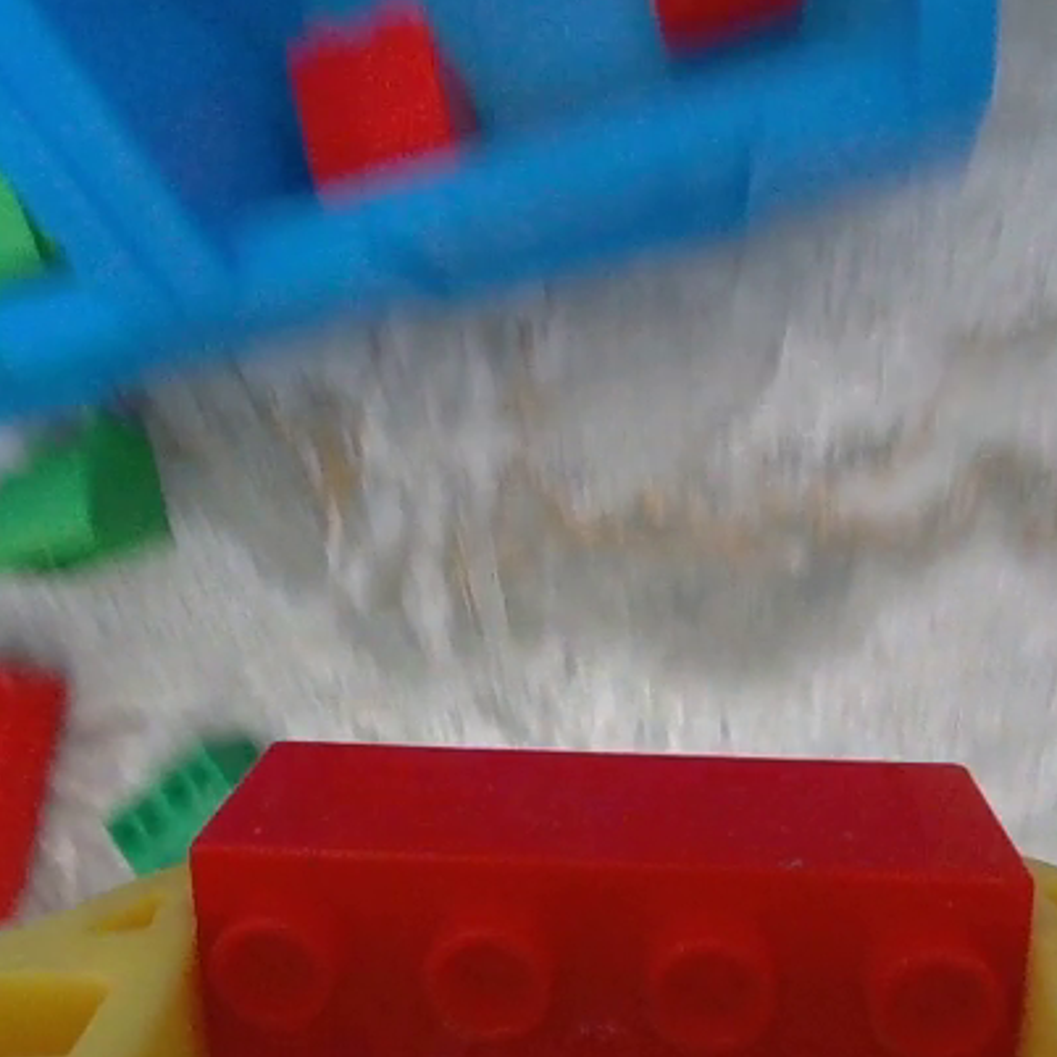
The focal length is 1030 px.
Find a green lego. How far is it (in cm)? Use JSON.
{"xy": [156, 826], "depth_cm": 23.2}
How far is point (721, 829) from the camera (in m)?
0.07
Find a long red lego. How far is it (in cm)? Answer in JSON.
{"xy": [479, 953], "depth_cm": 6.9}
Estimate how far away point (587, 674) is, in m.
0.23
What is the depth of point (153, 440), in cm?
26.0
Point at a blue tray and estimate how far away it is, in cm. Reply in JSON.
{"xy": [103, 38], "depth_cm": 16.7}
